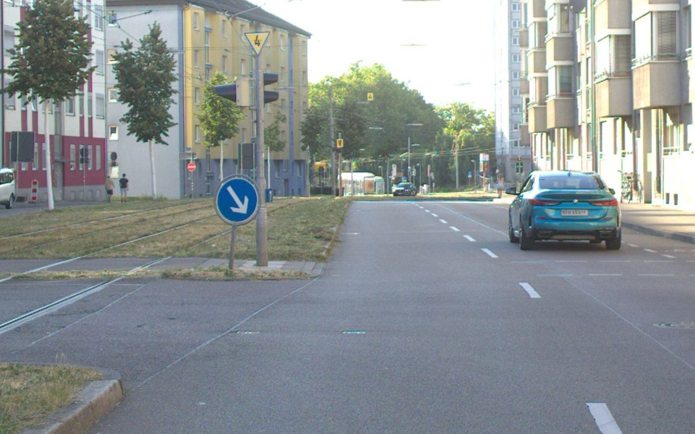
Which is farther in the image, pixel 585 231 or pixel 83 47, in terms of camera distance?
pixel 83 47

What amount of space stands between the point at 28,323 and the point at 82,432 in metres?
7.66

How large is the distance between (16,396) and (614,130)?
6374cm

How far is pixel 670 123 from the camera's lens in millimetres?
58437

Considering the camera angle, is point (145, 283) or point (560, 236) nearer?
point (145, 283)

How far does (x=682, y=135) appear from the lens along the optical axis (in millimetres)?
56525

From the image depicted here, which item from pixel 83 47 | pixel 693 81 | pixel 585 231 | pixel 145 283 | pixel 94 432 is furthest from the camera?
pixel 83 47

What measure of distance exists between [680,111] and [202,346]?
4322 cm

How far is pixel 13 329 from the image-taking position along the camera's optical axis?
1682cm

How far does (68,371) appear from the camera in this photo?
12.4m

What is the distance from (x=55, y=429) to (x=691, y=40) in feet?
149

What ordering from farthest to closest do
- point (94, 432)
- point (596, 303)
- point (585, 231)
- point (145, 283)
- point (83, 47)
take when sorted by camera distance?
point (83, 47), point (585, 231), point (145, 283), point (596, 303), point (94, 432)

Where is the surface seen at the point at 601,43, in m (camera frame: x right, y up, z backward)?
(10.46, 7.13, -76.45)

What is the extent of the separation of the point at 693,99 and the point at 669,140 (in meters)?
5.30

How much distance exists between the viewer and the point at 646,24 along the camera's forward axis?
62.6 m

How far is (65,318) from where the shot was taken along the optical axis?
17.7 meters

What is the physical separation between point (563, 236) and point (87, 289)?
12671 mm

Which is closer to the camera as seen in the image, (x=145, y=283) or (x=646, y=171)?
(x=145, y=283)

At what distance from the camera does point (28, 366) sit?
43.5 ft

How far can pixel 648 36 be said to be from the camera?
205ft

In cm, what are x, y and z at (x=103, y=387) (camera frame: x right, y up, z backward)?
(-152, -105, -1162)

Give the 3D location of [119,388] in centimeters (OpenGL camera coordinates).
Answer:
(-140, -105, -1148)

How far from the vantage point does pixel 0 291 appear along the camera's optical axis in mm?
21837
